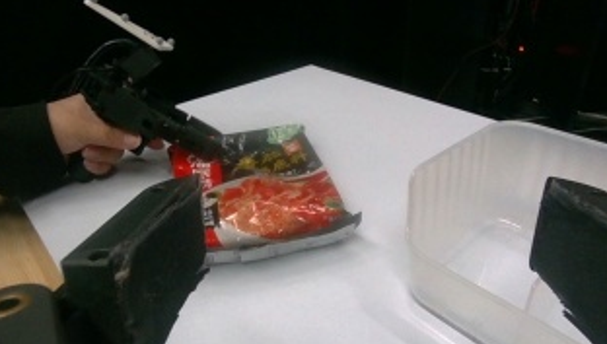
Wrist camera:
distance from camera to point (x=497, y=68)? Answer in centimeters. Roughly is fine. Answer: 182 centimeters.
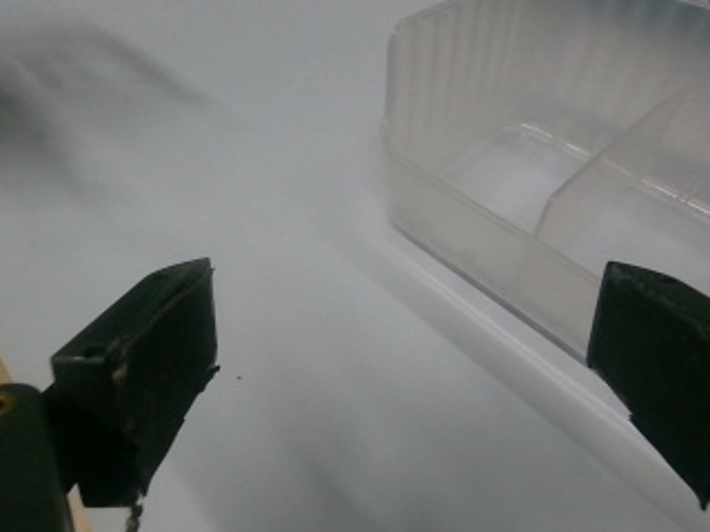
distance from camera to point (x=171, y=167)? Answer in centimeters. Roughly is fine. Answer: 28 centimeters.
